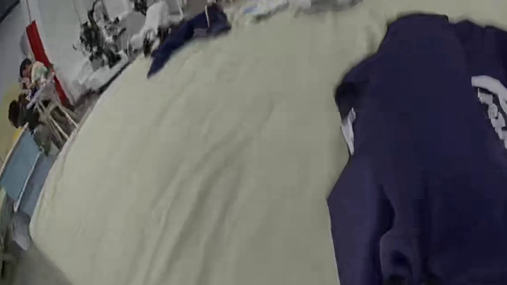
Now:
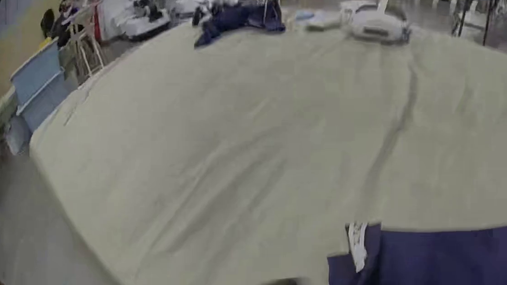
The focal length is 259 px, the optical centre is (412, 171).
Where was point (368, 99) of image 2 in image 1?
[323, 70]
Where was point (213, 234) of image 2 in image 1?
[193, 258]
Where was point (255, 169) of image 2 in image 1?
[219, 178]
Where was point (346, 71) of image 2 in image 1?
[298, 48]
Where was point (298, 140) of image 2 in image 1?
[256, 134]
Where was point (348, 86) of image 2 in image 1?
[301, 62]
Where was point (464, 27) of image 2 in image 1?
out of view
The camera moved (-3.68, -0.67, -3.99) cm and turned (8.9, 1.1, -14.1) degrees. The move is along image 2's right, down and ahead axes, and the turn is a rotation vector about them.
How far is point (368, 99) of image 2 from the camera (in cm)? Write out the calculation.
Match in image 1: (323, 70)
Lens distortion: too large to triangulate
Estimated depth ≈ 45.1 cm
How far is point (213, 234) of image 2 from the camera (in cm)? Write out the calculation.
Match in image 1: (193, 258)
Lens distortion: too large to triangulate
Estimated depth ≈ 21.9 cm
